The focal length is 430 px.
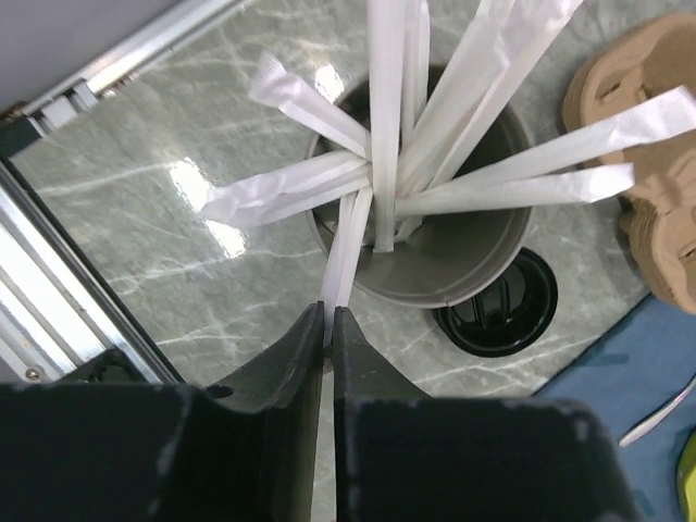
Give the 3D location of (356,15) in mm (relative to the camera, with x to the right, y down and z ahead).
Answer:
(7, -181, 307)

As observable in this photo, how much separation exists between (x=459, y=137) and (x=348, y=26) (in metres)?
0.176

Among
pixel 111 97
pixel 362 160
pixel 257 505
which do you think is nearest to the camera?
pixel 257 505

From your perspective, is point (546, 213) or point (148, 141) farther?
point (546, 213)

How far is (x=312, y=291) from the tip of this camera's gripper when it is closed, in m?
0.203

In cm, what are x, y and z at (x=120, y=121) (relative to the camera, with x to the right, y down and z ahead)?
(-16.6, -10.5, 31.0)

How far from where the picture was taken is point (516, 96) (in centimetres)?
33.0

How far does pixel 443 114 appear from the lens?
0.585 feet

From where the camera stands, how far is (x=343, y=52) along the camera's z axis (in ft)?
1.025

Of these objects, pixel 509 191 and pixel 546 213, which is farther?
pixel 546 213

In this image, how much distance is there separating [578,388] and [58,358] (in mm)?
448

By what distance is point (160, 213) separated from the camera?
12.86 inches

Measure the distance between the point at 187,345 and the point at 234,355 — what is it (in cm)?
3.9

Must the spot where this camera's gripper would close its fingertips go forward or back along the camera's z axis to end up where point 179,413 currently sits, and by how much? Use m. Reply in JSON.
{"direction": "back", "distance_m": 0.117}

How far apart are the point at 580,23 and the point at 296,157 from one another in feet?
0.788

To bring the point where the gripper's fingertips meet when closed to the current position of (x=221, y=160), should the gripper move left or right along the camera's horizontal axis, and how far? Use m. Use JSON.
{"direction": "left", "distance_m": 0.089}

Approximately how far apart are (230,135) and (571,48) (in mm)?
271

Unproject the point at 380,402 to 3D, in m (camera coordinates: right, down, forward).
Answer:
(0.003, 0.011, 0.033)

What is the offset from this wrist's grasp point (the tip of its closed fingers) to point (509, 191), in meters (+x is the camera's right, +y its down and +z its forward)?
(0.077, -0.049, 0.037)

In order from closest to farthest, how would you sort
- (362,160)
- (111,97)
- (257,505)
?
(257,505) < (362,160) < (111,97)

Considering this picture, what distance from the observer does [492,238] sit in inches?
8.33

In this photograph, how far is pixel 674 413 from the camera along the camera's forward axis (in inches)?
15.86

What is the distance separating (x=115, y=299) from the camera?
0.338 metres

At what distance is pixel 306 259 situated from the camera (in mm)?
344

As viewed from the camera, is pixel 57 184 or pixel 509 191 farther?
pixel 57 184

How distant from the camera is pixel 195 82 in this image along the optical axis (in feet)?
1.012

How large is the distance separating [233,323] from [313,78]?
20.2 cm
